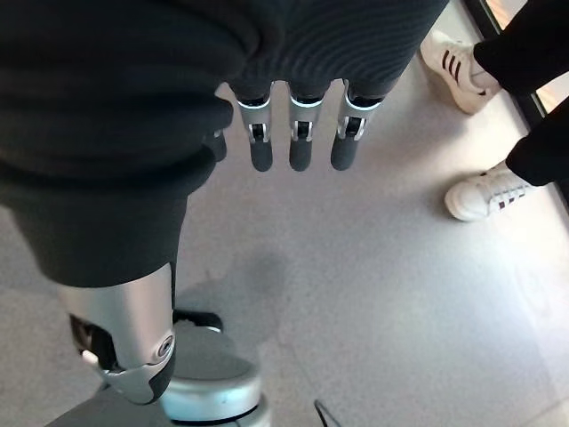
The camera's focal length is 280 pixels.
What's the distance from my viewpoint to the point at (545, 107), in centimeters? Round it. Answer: About 85 centimeters from the camera.
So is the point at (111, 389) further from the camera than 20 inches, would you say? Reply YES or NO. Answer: NO
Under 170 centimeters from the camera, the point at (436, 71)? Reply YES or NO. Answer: YES
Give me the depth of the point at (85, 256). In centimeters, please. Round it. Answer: Estimated at 7 centimeters.
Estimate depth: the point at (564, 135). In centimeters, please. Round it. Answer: 55 centimeters or so.
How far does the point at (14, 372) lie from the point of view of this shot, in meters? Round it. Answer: 0.43 meters.
